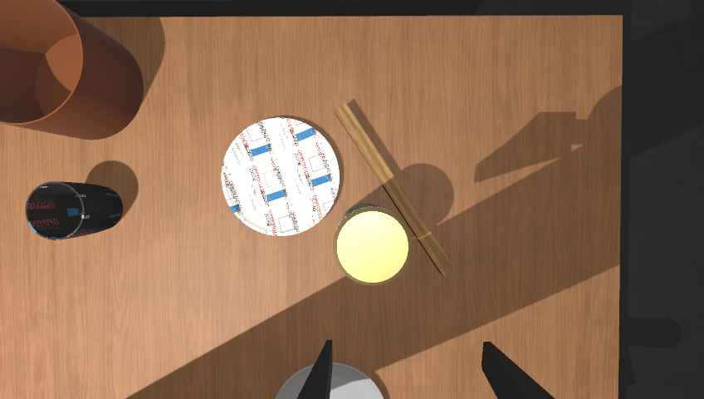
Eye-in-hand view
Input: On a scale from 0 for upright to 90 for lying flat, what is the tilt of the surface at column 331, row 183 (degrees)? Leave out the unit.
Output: 66
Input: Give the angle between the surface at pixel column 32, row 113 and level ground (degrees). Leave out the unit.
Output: 89
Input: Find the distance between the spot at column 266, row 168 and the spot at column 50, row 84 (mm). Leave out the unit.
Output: 289
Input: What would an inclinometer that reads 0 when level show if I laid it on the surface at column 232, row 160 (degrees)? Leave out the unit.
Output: 24
